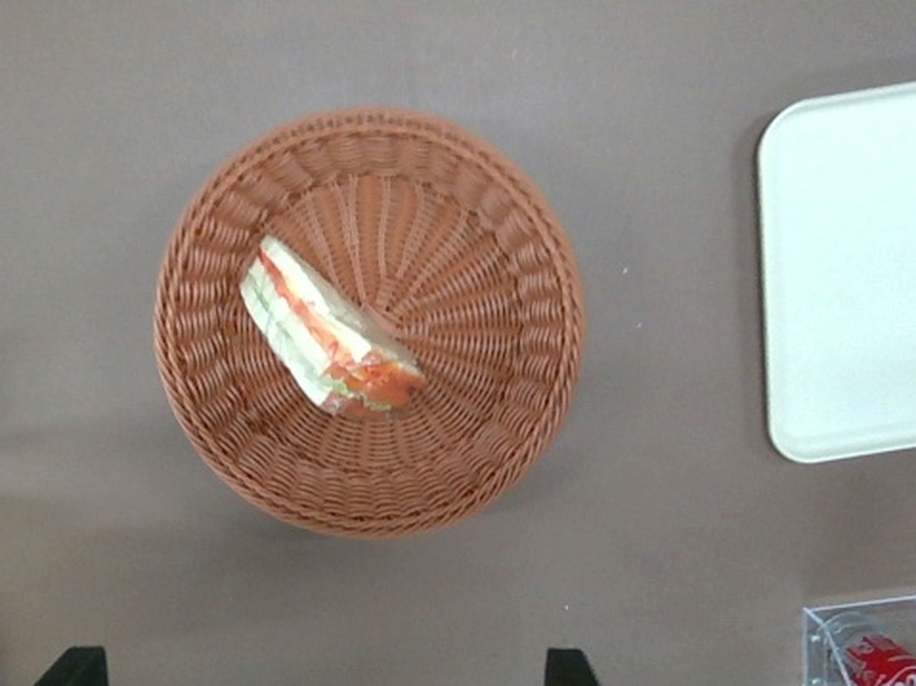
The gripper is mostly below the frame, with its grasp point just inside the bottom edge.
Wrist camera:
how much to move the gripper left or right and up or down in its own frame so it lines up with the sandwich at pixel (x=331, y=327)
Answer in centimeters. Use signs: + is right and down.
-2, -6
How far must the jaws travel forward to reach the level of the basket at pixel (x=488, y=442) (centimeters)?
39
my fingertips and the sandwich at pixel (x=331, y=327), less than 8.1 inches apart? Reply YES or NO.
NO
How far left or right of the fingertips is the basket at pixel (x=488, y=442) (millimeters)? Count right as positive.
+89
